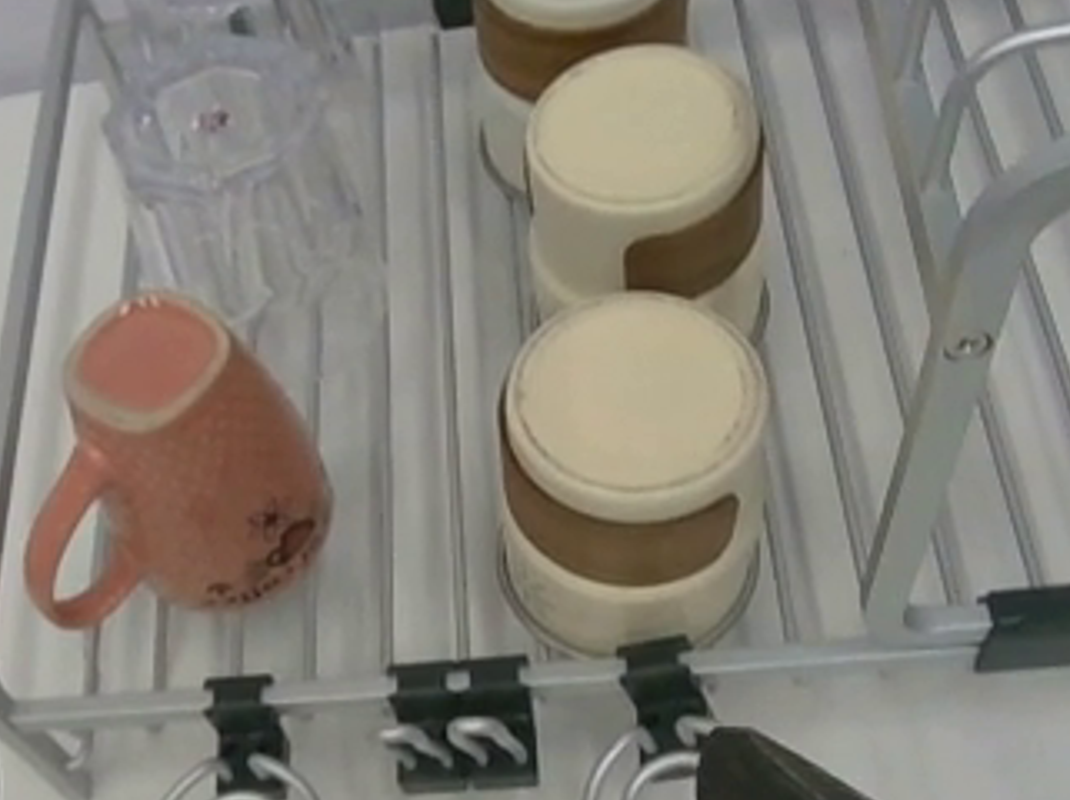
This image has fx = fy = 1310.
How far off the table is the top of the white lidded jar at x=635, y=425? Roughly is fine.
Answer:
Measured up from the table, the highest point of the white lidded jar at x=635, y=425 is at 126 millimeters.
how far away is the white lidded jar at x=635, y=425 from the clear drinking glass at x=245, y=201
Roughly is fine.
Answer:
The clear drinking glass at x=245, y=201 and the white lidded jar at x=635, y=425 are 142 millimeters apart.
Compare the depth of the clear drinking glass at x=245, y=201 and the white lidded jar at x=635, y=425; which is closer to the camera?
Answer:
Between the clear drinking glass at x=245, y=201 and the white lidded jar at x=635, y=425, the lens is nearest to the white lidded jar.
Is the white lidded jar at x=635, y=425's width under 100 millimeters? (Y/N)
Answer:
Y
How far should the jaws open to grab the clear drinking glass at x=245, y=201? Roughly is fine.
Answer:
The estimated width of the clear drinking glass at x=245, y=201 is 65 millimeters.
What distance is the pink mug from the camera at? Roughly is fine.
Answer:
The distance between the lens and the pink mug is 361 millimeters.
